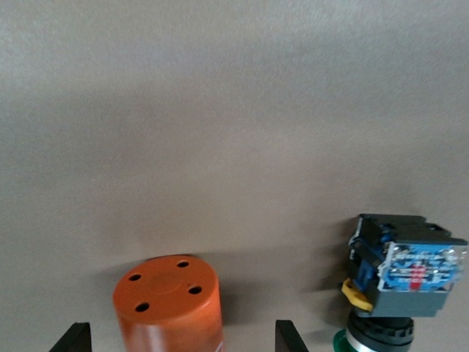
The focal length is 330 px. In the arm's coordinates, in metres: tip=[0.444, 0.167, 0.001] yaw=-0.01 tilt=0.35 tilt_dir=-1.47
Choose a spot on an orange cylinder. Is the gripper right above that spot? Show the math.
Orange cylinder: pixel (177, 329)
Spot straight below the gripper: (184, 329)
Offset right in the picture ≈ -0.001 m
Offset up in the picture ≈ 0.029 m
Picture right, in the arm's axes = (cos(yaw), sin(yaw)) = (cos(-0.01), sin(-0.01)) = (1.000, -0.010)
Picture up, in the arm's axes = (-sin(yaw), cos(yaw)) = (0.010, 1.000)
Move = offset right * picture right + offset up * picture up = -0.001 * (1.000, -0.010) + 0.029 * (0.010, 1.000) = (-0.001, 0.029) m
Target = tip + move = (0.444, 0.167) + (-0.001, 0.029) = (0.443, 0.196) m
Length of the move = sqrt((-0.001)^2 + 0.029^2) = 0.029 m
Lined up (within 0.02 m)? 0.029 >= 0.02, so no
